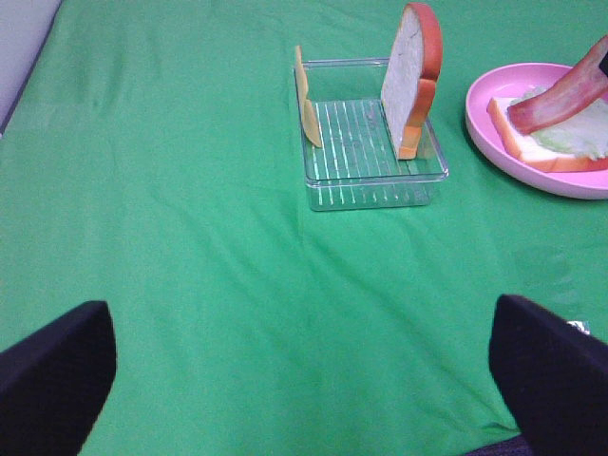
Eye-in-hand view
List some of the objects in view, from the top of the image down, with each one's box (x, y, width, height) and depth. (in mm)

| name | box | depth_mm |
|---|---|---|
| bread slice | [381, 3, 62, 157] | 463 |
| ham slice | [507, 35, 101, 100] | 453 |
| pink plate | [466, 63, 142, 137] | 575 |
| bread slice | [487, 98, 121, 74] | 484 |

